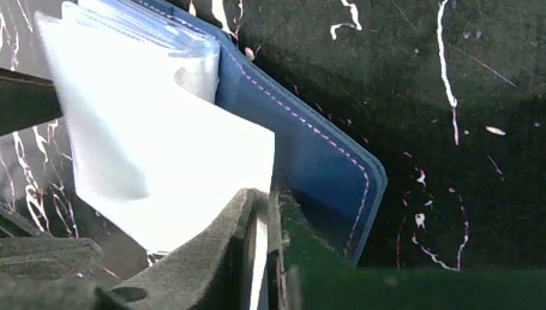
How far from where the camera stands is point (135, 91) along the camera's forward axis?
169mm

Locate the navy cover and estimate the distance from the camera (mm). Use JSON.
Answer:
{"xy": [306, 145], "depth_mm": 146}

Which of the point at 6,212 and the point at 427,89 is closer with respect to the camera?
the point at 427,89

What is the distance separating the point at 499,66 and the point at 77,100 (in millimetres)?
142

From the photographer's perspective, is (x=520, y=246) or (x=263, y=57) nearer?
(x=520, y=246)

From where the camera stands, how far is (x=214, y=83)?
167 millimetres

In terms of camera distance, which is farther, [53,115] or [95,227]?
[95,227]

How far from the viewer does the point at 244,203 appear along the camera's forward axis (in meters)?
0.13

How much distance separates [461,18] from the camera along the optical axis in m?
0.12

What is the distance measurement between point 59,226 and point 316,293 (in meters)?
0.34

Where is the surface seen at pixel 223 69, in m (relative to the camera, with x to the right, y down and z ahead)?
(-0.016, -0.027, 0.166)

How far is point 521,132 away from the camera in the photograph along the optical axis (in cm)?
11.8

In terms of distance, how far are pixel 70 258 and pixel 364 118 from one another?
0.323 feet

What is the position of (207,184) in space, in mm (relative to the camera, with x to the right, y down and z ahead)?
(-21, 9, 170)

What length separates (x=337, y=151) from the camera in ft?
0.46

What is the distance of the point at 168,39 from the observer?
17.0 cm

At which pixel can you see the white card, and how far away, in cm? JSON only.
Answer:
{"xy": [174, 156], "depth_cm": 17.3}

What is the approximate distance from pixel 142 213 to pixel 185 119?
0.06 meters

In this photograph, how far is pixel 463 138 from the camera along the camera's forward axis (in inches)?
5.04
